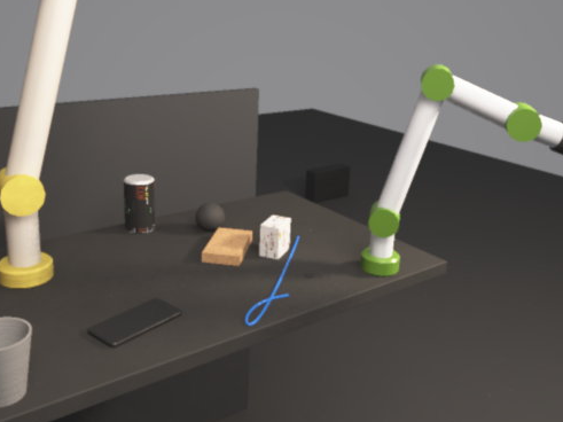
camera range to the box at <274, 236>:
1.31 m
range offset the surface at <452, 377> behind the can at <139, 203>:
0.99 m
farther one between the surface at <24, 158> and the surface at <391, 252>:
the surface at <391, 252>
farther from viewpoint the surface at <15, 143> vs the surface at <0, 111>:
the surface at <0, 111>
the surface at <148, 311> range from camera:
1.08 m
the surface at <63, 243> depth from viewpoint:
1.35 m
point-to-point distance the can at <139, 203>–the box at <274, 236>:
0.32 m
